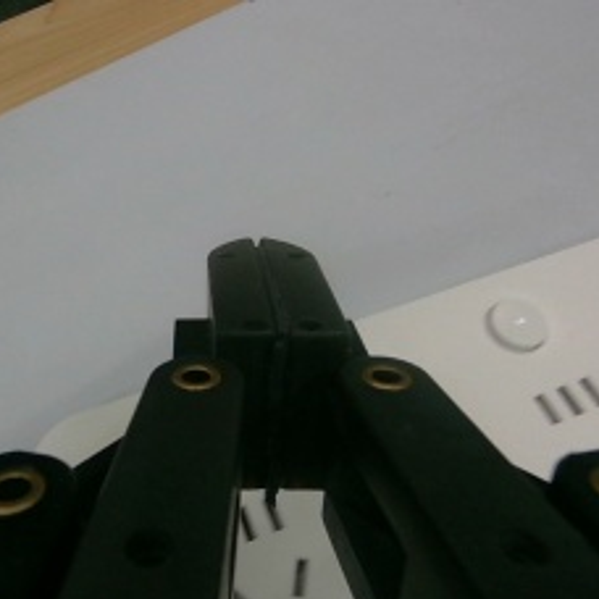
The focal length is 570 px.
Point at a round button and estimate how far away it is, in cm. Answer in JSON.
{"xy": [516, 321], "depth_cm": 14.9}
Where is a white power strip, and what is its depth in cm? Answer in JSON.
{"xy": [597, 348], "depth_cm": 14.6}
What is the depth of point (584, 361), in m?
0.14
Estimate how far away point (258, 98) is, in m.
0.26
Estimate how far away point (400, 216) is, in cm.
21.5
